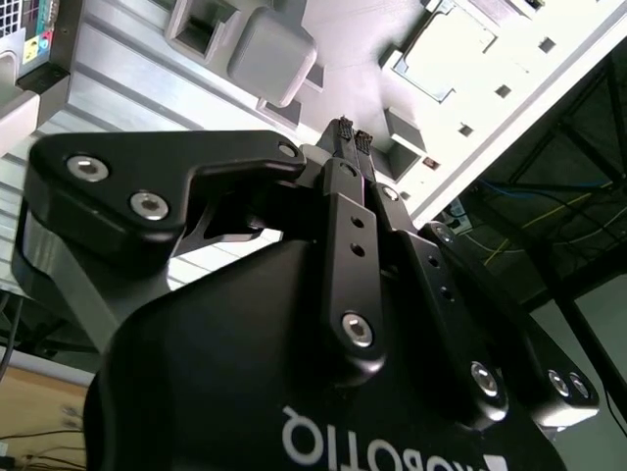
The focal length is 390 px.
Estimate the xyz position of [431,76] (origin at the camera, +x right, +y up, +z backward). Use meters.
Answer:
(0.087, 0.114, -0.280)

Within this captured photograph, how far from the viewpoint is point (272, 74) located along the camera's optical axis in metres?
0.157

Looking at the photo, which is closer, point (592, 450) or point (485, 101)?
point (485, 101)

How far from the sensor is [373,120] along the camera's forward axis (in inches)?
12.55

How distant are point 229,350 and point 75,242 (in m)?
0.038

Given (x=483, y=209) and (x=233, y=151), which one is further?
(x=483, y=209)

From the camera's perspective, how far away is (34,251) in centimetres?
8.0

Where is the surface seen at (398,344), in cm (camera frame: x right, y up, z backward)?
(1.9, -2.4, -8.6)

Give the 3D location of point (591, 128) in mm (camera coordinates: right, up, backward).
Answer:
(835, 317, -1146)

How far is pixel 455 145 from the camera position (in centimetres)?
33.8

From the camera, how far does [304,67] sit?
0.512ft

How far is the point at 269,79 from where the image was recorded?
15.9 cm

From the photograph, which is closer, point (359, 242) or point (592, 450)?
point (359, 242)

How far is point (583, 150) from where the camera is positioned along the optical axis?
41.84 inches

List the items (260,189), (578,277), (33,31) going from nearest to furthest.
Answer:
1. (260,189)
2. (33,31)
3. (578,277)

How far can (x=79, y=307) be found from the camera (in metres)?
0.074

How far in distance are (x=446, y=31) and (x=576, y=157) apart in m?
1.217

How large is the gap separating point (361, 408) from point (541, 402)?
2.00 inches

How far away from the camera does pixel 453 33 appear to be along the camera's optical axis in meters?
0.262

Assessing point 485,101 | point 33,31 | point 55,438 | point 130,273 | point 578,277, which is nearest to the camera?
point 130,273

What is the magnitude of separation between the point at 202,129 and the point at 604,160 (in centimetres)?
109.3

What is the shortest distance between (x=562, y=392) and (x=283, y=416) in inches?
2.83

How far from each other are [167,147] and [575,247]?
1748 mm
